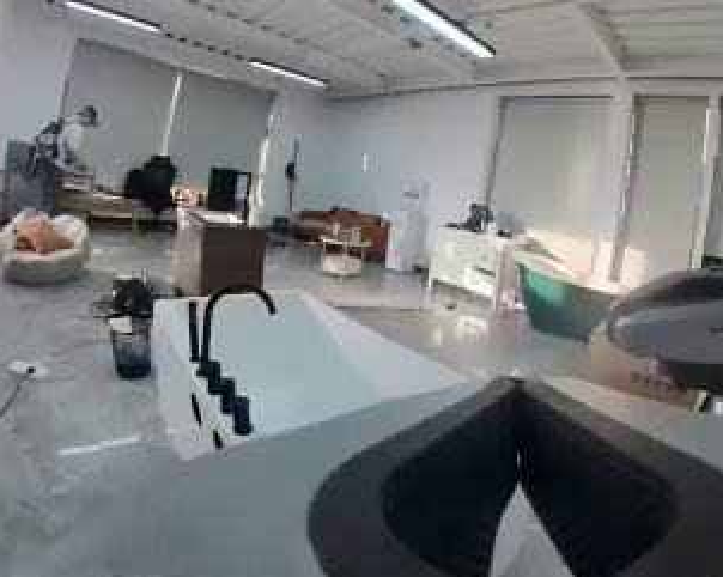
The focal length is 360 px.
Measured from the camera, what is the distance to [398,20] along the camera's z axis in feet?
10.27

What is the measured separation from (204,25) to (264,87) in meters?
1.72

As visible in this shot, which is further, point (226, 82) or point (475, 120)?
point (226, 82)

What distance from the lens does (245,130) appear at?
248.07 inches

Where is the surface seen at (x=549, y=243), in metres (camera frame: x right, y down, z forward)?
(2.139, -0.479, 3.807)

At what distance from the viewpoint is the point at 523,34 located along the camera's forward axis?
2.76m

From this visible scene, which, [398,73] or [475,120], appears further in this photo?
[398,73]

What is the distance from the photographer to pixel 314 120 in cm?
679.1

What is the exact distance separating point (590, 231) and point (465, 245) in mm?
1453

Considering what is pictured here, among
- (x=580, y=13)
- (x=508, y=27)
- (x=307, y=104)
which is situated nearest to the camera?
(x=580, y=13)

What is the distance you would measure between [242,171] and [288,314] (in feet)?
17.22

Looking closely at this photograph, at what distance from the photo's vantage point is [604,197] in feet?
10.23

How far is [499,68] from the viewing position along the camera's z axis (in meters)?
3.69

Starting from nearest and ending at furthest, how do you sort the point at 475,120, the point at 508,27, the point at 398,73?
the point at 508,27 → the point at 475,120 → the point at 398,73

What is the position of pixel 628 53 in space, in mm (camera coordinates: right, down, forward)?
(2487, -2324, 2394)

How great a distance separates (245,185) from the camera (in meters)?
6.25

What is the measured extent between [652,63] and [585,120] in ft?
3.39

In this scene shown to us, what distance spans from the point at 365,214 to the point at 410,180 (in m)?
1.10

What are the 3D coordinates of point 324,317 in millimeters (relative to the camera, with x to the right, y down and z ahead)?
(-180, 139, 1888)

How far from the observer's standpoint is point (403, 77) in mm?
5011

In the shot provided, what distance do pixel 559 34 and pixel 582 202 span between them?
6.160ft

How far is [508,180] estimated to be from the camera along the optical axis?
412.4 cm

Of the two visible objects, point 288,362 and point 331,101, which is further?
point 331,101
